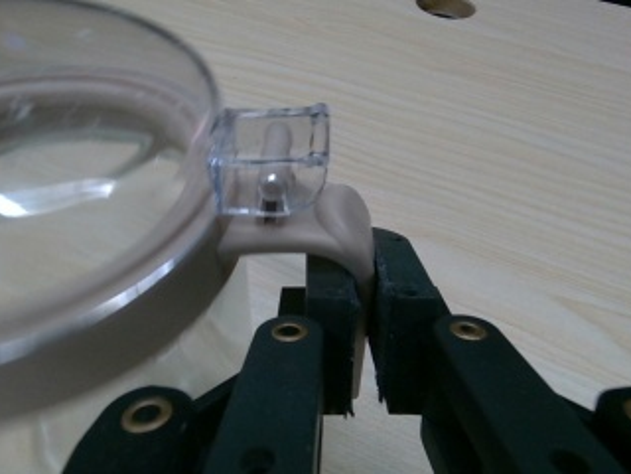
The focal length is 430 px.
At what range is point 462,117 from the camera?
0.836ft

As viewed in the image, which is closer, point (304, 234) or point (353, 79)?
point (304, 234)

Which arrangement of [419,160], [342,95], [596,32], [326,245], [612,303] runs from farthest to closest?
1. [596,32]
2. [342,95]
3. [419,160]
4. [612,303]
5. [326,245]

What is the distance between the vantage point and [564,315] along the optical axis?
174 millimetres

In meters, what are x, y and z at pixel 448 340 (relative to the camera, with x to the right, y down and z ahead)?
(0.021, 0.016, 0.068)

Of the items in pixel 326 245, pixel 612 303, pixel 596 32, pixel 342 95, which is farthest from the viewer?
pixel 596 32

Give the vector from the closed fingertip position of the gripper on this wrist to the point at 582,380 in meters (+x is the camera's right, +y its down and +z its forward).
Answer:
(0.089, 0.046, 0.044)

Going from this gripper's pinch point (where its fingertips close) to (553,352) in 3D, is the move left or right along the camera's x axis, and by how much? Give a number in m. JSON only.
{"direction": "right", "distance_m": 0.082}

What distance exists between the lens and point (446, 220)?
20.3 cm

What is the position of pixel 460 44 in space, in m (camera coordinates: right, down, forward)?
(0.106, -0.140, 0.311)

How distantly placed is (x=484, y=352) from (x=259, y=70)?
0.252 meters

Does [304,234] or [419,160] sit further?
[419,160]

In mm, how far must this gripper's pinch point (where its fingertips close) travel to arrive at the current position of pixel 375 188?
107

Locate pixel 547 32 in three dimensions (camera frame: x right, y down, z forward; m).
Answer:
(0.181, -0.159, 0.331)

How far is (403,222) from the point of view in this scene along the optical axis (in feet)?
0.657

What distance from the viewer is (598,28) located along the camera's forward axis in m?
0.342

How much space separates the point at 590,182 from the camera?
0.225 m

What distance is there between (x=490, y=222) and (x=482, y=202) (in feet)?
0.042

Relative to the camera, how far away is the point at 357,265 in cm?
8.8

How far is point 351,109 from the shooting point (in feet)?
0.830

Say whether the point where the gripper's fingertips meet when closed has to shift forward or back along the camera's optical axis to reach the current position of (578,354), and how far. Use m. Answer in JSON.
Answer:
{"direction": "forward", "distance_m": 0.051}

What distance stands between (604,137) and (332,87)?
16.5cm

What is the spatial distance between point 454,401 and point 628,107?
0.298 metres

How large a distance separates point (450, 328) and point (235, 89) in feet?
0.743

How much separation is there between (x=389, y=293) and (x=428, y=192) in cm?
14.7

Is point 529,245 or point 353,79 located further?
point 353,79

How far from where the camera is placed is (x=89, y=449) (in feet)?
0.165
